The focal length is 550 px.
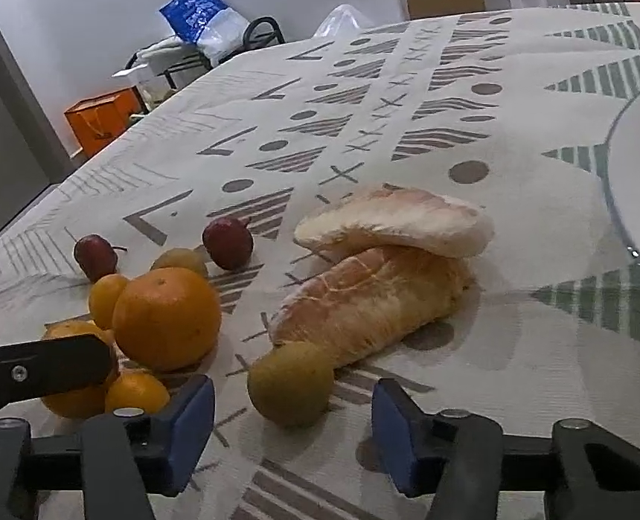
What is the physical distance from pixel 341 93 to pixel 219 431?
27.2cm

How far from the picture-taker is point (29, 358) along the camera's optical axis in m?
0.137

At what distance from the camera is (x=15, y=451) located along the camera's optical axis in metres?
0.074

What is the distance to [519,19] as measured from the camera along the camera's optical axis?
0.397 metres

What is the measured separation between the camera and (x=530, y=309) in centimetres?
18.0

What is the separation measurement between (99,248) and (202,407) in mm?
194

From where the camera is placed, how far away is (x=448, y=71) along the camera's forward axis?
349 mm

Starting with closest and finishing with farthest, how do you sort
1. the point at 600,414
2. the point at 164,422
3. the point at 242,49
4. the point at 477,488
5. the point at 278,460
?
the point at 477,488 < the point at 164,422 < the point at 600,414 < the point at 278,460 < the point at 242,49

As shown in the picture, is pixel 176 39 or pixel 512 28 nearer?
pixel 512 28

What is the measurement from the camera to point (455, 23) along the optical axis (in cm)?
44.1

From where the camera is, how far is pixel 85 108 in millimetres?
2383

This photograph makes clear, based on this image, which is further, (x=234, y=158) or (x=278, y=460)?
(x=234, y=158)

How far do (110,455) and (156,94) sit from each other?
2.260 metres

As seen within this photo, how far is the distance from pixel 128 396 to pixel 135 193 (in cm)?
20.5

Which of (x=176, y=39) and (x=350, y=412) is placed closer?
(x=350, y=412)

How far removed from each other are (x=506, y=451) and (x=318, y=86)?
362mm

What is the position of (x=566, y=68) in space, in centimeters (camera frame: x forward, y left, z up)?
(30.3, -15.2, 11.7)

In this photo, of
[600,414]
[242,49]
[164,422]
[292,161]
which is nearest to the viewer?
[164,422]

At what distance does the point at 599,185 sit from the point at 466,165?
0.065m

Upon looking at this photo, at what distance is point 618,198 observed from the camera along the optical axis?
0.499 ft

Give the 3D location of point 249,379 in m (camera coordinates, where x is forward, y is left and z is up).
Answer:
(0.177, 0.023, -0.039)

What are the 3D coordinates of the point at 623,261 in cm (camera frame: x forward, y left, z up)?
(17.9, -10.9, -0.1)

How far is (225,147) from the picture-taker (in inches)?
14.47
